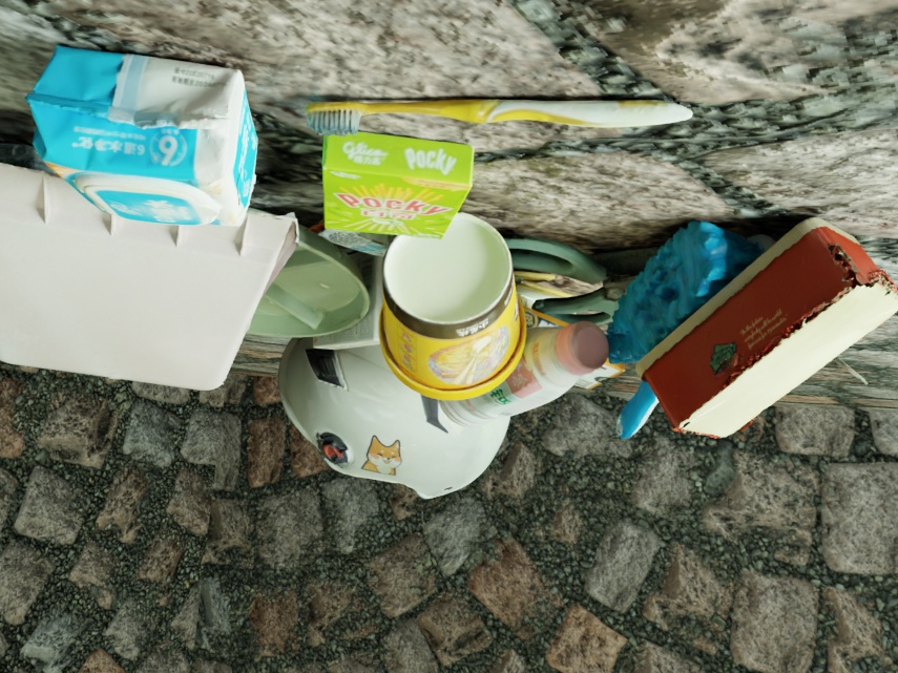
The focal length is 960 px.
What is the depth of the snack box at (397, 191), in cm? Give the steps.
Edges: (322, 175), (471, 187)
Actual size ≈ 9.5 cm
Size in the image = √((471 - 322)² + (187 - 175)²) = 149 px
Distance = focal length × actual size / size in the image = 960 × 9.5 / 149 = 61.2 cm
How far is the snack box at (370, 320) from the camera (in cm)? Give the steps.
Edges: (360, 260), (360, 347)
Actual size ≈ 8.3 cm
Size in the image = 347 - 260 = 87 px
Distance = focal length × actual size / size in the image = 960 × 8.3 / 87 = 91.6 cm
